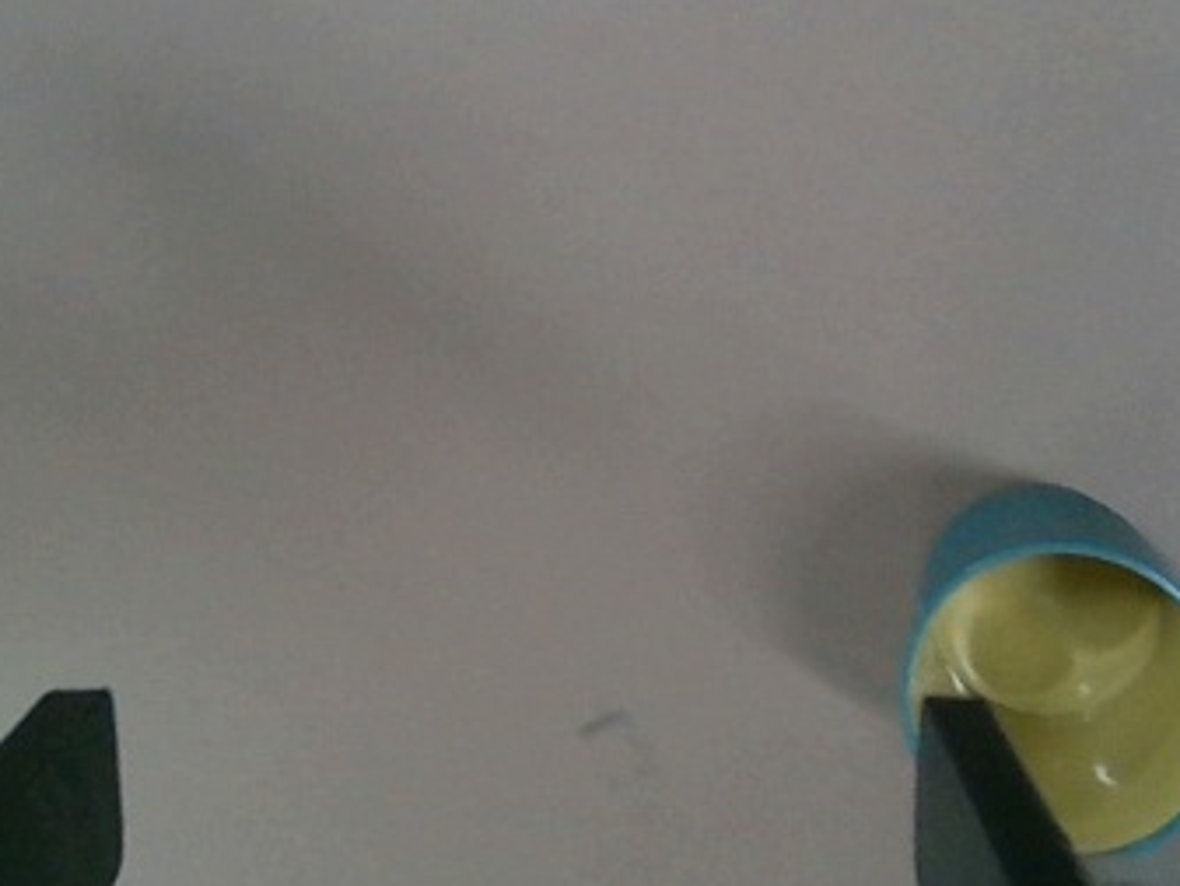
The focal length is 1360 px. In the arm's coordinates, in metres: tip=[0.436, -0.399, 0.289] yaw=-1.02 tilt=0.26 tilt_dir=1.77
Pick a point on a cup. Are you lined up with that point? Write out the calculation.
Cup: pixel (1055, 614)
Going straight down, the gripper lands at: (793, 445)
Error right in the image ~ 0.083 m
Error up in the image ~ -0.052 m
Image right, in the arm's axes = (cos(yaw), sin(yaw)) = (cos(-1.02), sin(-1.02)) = (0.523, -0.852)
Image up, in the arm's axes = (-sin(yaw), cos(yaw)) = (0.852, 0.523)
Move = error right * image right + error up * image up = 0.083 * (0.523, -0.852) + (-0.052) * (0.852, 0.523) = (-0.001, -0.098) m
New position = tip + move = (0.436, -0.399) + (-0.001, -0.098) = (0.435, -0.497) m
Distance to move = sqrt((-0.001)**2 + (-0.098)**2) = 0.098 m
Lined up (within 0.02 m)? 0.098 >= 0.02, so no
